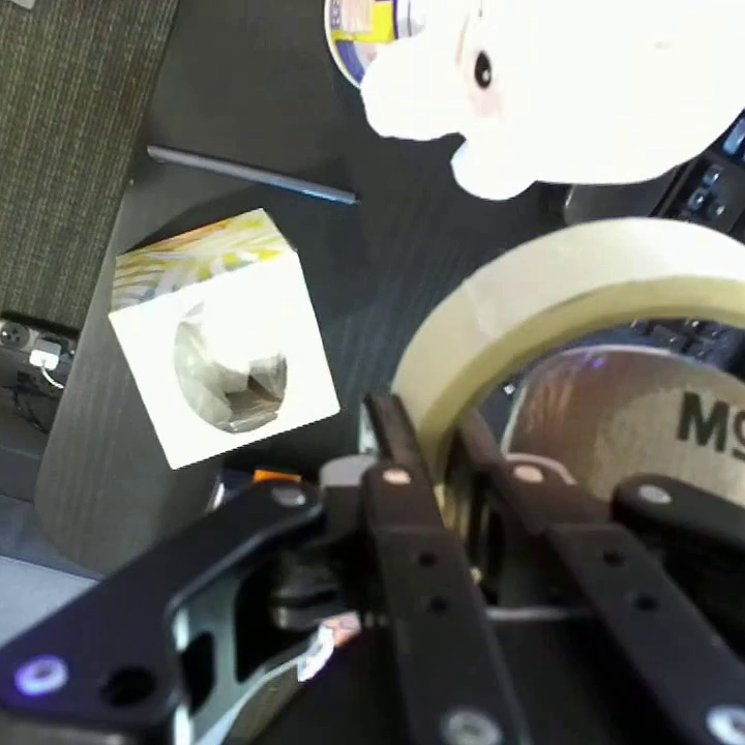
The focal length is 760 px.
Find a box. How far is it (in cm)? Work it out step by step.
Position in the image: (214, 324)
Edges: (131, 368), (311, 306)
Size in the image = √((311 − 131)² + (368 − 306)²) = 190 px
Real size ≈ 11.3 cm
Distance from the camera = focal length × real size / size in the image = 760 × 11.3 / 190 = 45.2 cm
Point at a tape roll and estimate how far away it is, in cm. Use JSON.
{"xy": [609, 272], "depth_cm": 13.7}
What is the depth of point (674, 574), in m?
0.117
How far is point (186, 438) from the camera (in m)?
0.472
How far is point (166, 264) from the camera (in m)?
0.487
